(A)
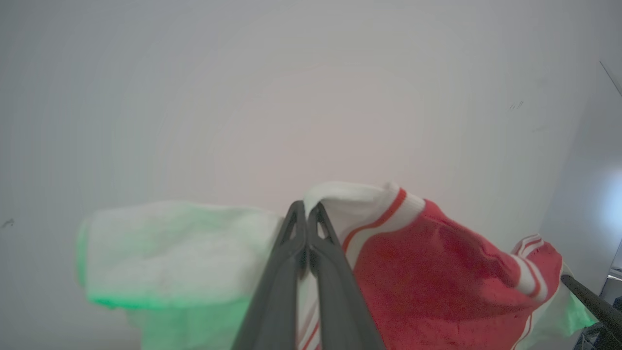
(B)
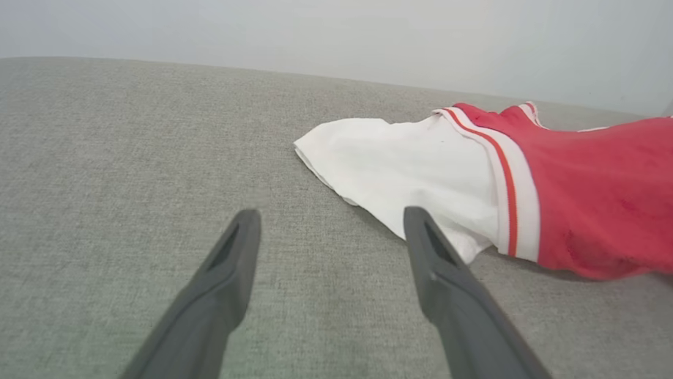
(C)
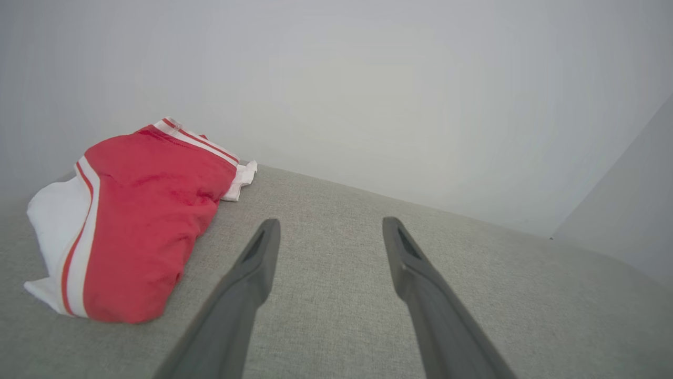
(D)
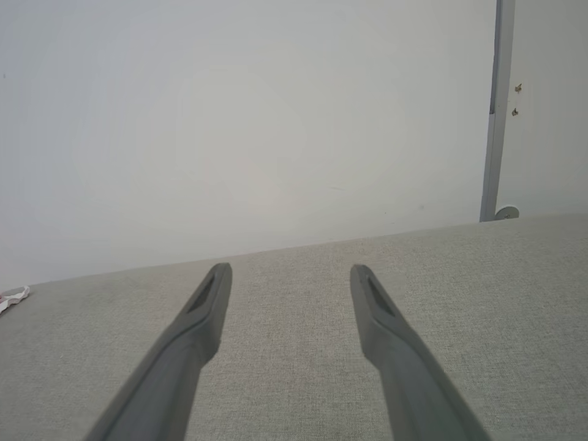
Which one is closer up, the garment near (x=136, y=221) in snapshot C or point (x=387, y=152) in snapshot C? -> The garment near (x=136, y=221) in snapshot C
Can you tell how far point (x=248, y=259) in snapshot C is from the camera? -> About 81mm
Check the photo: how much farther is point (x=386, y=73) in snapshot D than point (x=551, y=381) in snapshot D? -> About 262mm
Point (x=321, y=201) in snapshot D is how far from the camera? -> About 569mm
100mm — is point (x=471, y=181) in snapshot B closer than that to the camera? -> No
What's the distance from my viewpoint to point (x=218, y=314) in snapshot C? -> About 63mm
